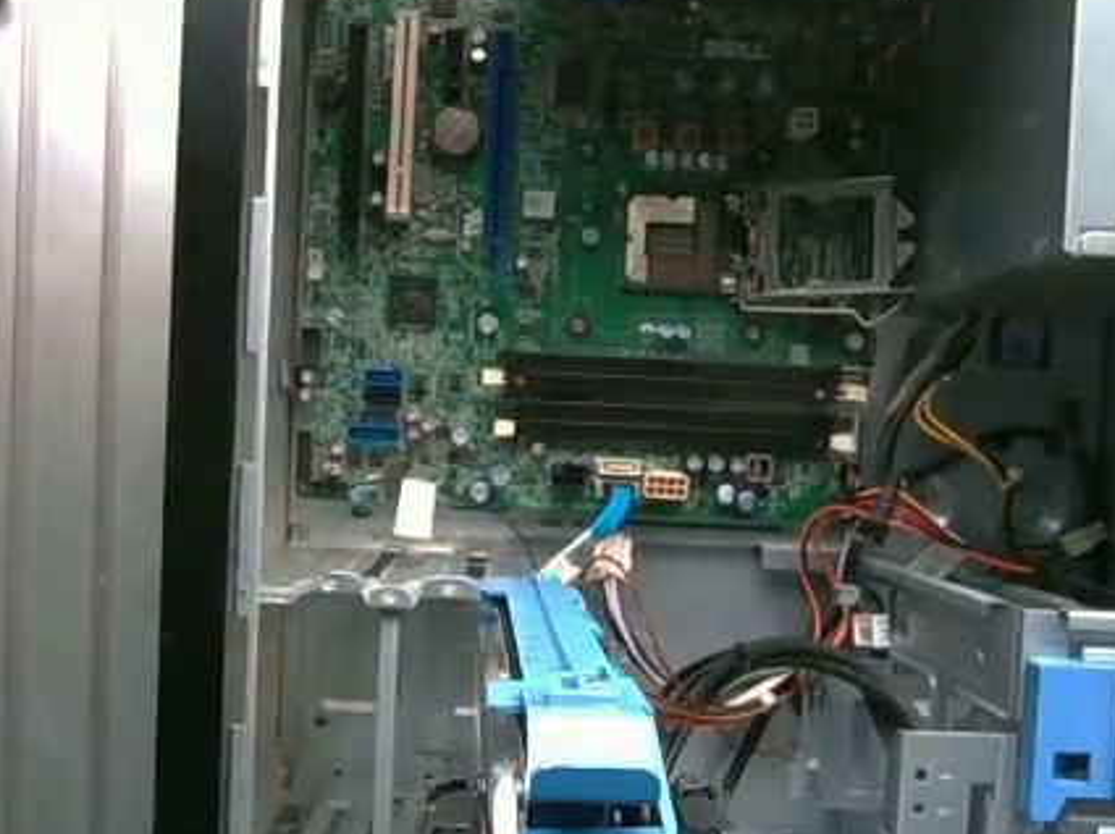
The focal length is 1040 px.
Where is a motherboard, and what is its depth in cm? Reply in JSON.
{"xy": [599, 232], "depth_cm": 44.2}
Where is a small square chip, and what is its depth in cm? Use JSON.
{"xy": [413, 297], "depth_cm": 44.2}
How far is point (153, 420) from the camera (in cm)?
46.3
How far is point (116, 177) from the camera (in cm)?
46.2
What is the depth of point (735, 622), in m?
0.460
